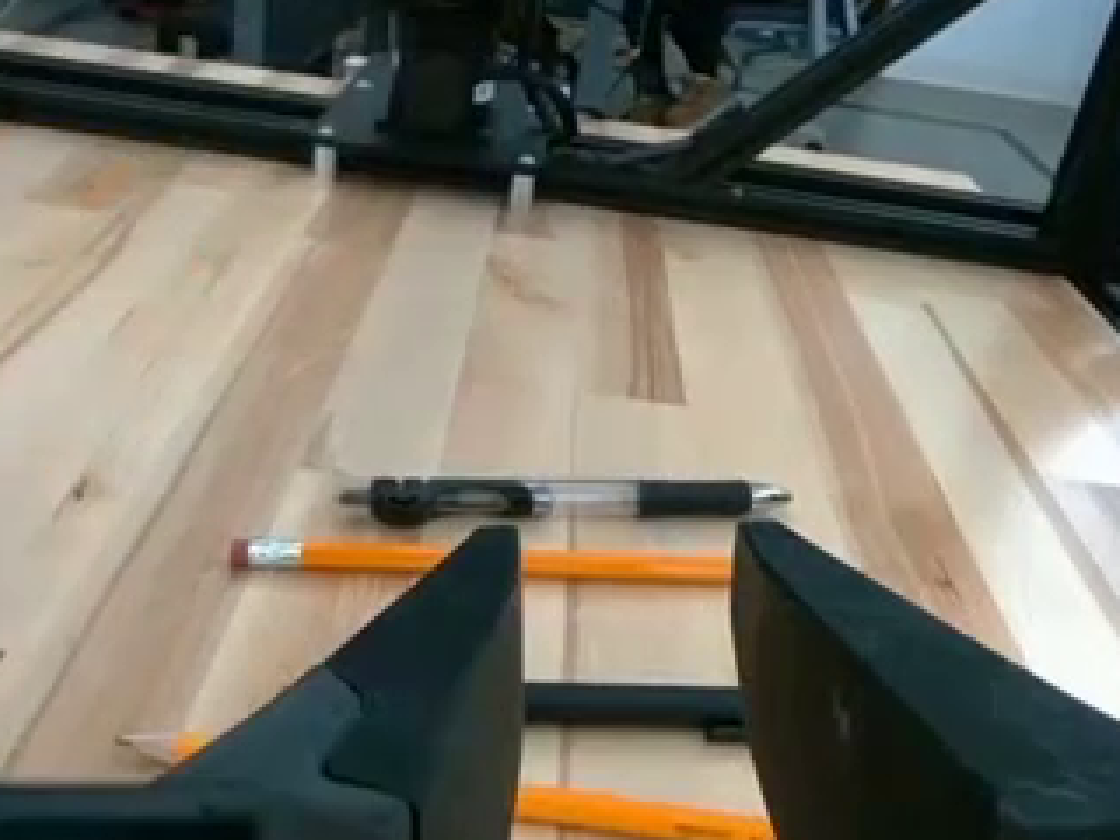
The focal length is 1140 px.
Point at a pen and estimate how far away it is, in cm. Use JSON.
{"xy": [407, 502], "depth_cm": 34.0}
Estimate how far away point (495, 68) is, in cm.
60.5
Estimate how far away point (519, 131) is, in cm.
62.6
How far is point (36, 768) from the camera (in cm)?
24.4
